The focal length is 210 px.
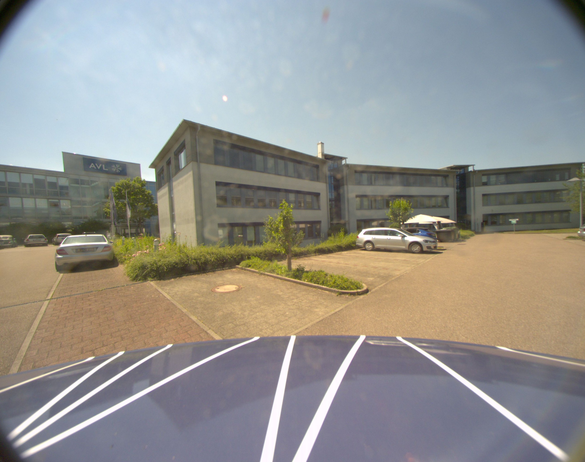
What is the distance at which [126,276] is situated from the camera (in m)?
6.57

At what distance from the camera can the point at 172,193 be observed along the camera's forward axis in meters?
19.5

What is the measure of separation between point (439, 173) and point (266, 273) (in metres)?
35.2

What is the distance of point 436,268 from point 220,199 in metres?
14.5

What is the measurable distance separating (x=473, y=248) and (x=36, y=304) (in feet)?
66.7

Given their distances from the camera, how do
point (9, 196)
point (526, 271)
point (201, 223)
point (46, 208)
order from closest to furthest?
point (526, 271) → point (201, 223) → point (9, 196) → point (46, 208)

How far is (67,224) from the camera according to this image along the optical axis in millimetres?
33541

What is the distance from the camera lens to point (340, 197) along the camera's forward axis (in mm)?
27033

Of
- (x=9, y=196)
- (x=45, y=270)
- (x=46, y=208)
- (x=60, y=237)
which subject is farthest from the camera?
(x=46, y=208)

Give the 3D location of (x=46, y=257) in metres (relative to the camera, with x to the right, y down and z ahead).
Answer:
(-17.60, 1.69, 14.63)

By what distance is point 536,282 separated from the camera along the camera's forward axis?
18.5 feet

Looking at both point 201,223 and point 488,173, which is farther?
point 488,173

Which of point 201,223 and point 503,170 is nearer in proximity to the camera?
point 201,223

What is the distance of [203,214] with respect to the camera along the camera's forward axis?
14958 millimetres

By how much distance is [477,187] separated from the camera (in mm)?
32743

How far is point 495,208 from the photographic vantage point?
32.6 metres

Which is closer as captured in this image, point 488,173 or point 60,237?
point 60,237

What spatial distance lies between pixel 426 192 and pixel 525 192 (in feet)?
54.4

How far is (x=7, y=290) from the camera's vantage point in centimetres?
619

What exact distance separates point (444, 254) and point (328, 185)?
15.4 m

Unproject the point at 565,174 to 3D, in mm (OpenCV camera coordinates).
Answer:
(41713, -9045, 31476)

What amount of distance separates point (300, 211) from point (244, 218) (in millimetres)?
6948

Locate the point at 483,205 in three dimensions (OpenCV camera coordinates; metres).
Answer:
(30.46, -4.45, 32.92)
